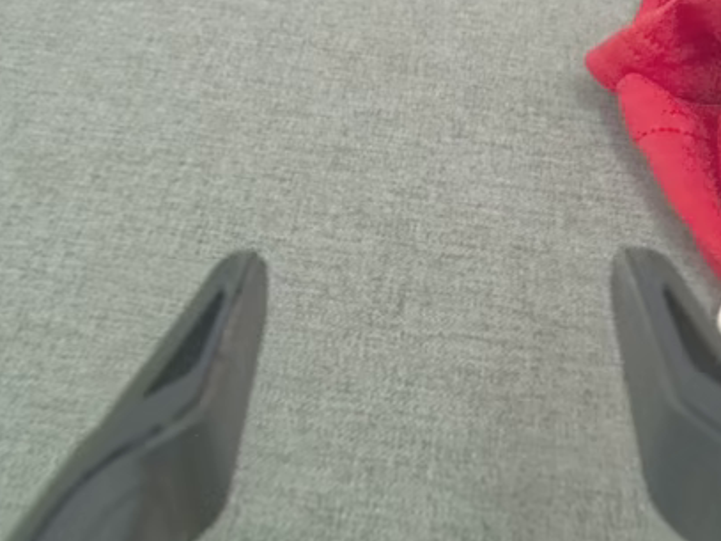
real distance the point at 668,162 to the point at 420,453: 3.5 inches
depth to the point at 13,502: 6.1 inches
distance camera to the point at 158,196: 7.8 inches
